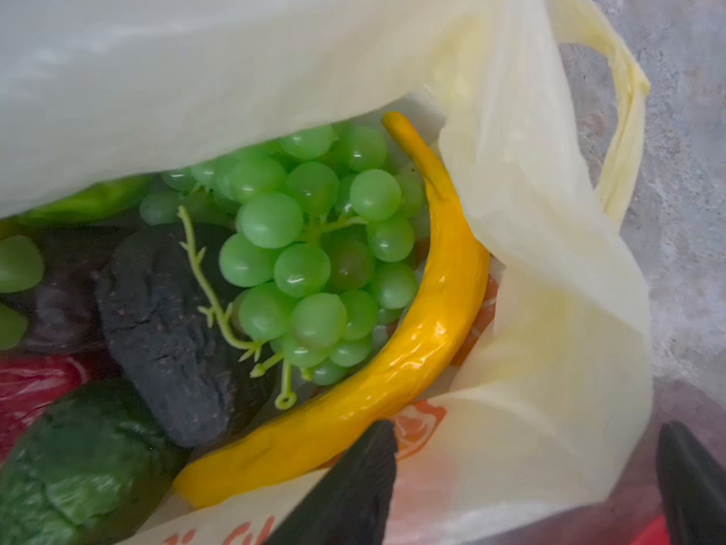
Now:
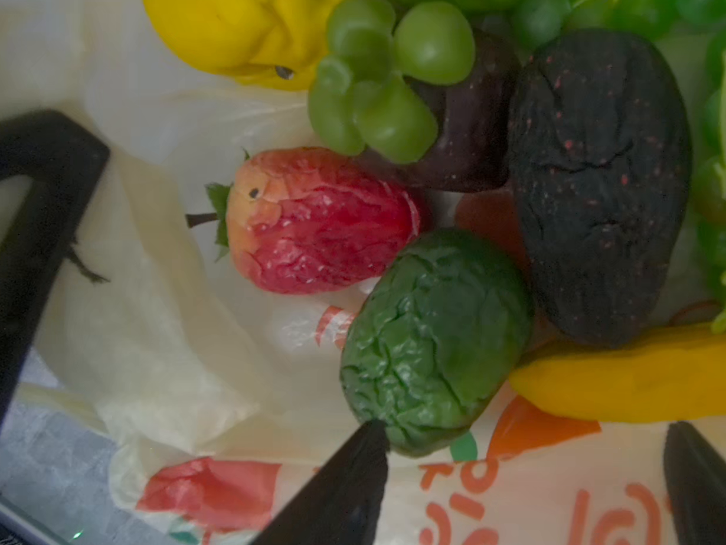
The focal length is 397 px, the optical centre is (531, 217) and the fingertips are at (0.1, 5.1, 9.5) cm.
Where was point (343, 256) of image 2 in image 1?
[4, 427]
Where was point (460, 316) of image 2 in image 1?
[70, 452]
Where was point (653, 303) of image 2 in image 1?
[228, 401]
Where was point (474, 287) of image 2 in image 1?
[86, 425]
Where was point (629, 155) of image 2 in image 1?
[159, 311]
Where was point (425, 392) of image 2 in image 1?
[38, 523]
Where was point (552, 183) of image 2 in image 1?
[121, 340]
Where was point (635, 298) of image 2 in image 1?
[209, 402]
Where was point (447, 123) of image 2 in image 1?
[39, 313]
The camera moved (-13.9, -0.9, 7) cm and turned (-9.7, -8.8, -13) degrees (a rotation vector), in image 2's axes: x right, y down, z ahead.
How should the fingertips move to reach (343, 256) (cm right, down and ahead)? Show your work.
Same point in image 1: (4, 427)
Lens distortion: small
With the camera's turn undone = (4, 427) rotated by (9.7, 8.8, 13) degrees = (143, 232)
Parallax in x = 143 - 343 = -200 px
Pixels from centre = 143 - 531 = -388 px
Depth = (focal length * move right - pixels from centre * move ahead) / parallax = (397 * (-13.9) - (-388) * 7) / (-200) = (-5518.3 - (-2716)) / (-200) = -2802.3 / (-200) = 14.0 cm
Right of the camera = (x - centre x) * depth / focal length = (343 - 531) * 14.0 / 397 = -6.6 cm
Down from the camera = (y - centre y) * depth / focal length = (256 - 217) * 14.0 / 397 = 1.4 cm
Offset = (right, down, depth) - fingertips = (-6.6, 1.4, 14.0) - (0.1, 5.1, 9.5) = (-6.7, -3.7, 4.5) cm
Would closing now pinch that exact spot? no
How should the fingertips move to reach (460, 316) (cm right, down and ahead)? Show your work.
Same point in image 1: (70, 452)
Lens distortion: small
With the camera's turn undone = (70, 452) rotated by (9.7, 8.8, 13) degrees = (187, 264)
Parallax in x = 187 - 460 = -273 px
Pixels from centre = 187 - 531 = -344 px
Depth = (focal length * move right - pixels from centre * move ahead) / parallax = (397 * (-13.9) - (-344) * 7) / (-273) = (-5518.3 - (-2408)) / (-273) = -3110.3 / (-273) = 11.4 cm
Right of the camera = (x - centre x) * depth / focal length = (460 - 531) * 11.4 / 397 = -2.0 cm
Down from the camera = (y - centre y) * depth / focal length = (316 - 217) * 11.4 / 397 = 2.8 cm
Offset = (right, down, depth) - fingertips = (-2.0, 2.8, 11.4) - (0.1, 5.1, 9.5) = (-2.1, -2.3, 1.9) cm
Would closing now pinch that exact spot? no
